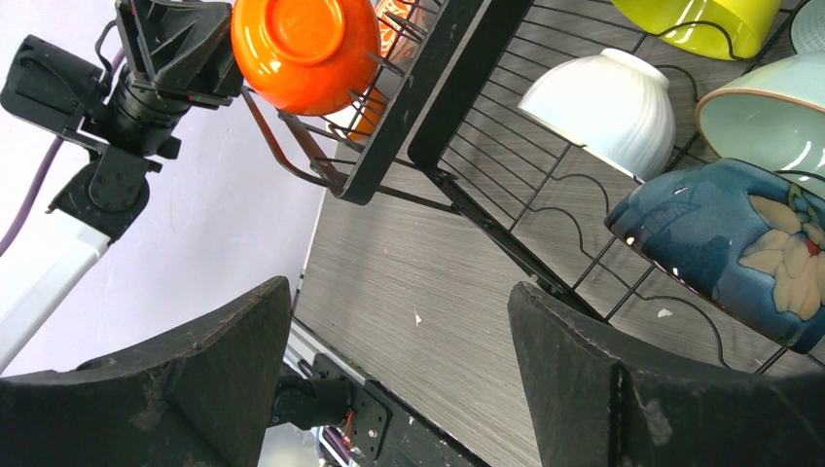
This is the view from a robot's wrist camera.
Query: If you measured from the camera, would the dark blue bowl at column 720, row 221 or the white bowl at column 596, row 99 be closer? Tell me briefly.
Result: That would be the dark blue bowl.
